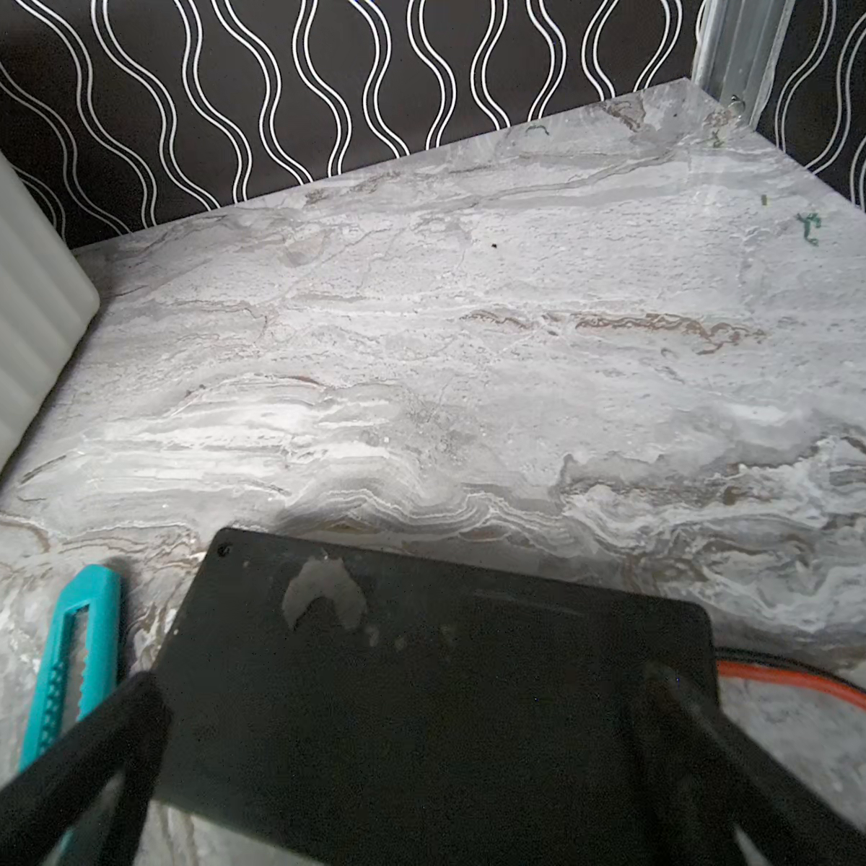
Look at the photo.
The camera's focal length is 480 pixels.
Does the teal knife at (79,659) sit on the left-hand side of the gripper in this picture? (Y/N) Y
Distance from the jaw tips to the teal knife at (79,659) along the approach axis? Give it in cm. 5.3 cm
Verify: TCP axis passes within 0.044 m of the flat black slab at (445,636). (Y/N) Y
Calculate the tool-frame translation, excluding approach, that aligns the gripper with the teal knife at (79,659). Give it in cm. left 11.4 cm, down 5.6 cm
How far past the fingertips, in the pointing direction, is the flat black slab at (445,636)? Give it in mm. 28 mm
